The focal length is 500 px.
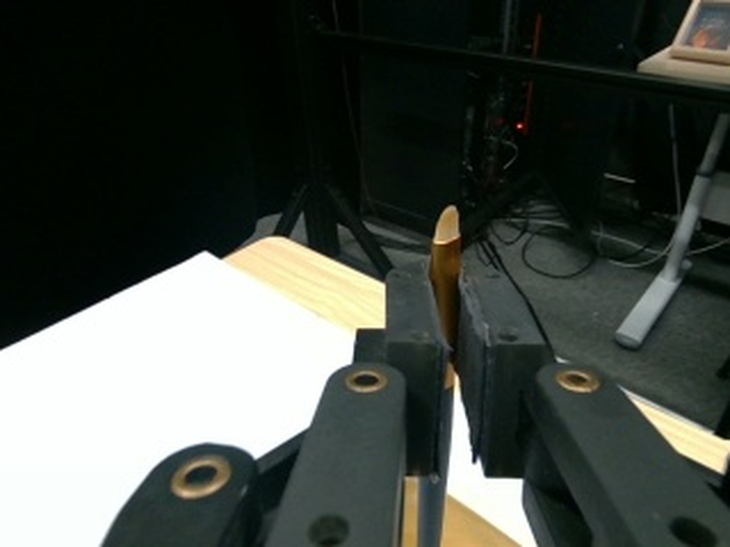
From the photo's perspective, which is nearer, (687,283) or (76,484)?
(76,484)

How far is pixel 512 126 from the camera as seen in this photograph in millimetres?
1878

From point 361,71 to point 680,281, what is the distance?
1188 millimetres

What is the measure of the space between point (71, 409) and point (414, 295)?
429 mm

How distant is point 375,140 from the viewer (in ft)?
5.328

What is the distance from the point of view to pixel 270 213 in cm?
167.2

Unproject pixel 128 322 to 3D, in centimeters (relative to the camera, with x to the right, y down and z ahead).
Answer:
(-23.8, 5.0, 51.7)

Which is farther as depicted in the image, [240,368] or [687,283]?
[687,283]

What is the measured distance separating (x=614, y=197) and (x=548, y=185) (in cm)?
28.5

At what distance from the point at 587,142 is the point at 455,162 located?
51.1cm

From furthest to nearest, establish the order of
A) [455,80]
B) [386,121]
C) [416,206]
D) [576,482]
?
[416,206] → [386,121] → [455,80] → [576,482]

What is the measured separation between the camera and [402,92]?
4.922ft

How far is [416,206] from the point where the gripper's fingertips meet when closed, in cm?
163.3

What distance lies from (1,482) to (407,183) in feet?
4.727

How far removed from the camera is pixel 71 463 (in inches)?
15.00

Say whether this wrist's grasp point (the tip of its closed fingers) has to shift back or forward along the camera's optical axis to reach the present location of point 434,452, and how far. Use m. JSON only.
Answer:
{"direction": "back", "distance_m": 0.030}

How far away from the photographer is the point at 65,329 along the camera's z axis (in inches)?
20.25

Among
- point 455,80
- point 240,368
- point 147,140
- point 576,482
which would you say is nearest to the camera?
point 576,482

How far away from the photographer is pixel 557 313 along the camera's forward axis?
146.1 centimetres

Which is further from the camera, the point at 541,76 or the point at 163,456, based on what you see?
the point at 541,76

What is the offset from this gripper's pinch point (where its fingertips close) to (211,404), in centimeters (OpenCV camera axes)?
(-14.3, 10.2, 30.8)

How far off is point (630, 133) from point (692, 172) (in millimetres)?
309

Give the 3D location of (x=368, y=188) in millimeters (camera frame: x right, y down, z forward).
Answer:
(15, -300, 1742)

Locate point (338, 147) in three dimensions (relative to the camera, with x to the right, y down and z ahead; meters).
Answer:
(-0.081, -0.404, 1.592)

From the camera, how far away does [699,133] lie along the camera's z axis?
145.9 centimetres

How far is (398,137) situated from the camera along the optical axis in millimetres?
1594

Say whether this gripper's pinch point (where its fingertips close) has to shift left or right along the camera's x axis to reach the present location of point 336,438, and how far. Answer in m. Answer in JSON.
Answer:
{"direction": "left", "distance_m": 0.020}
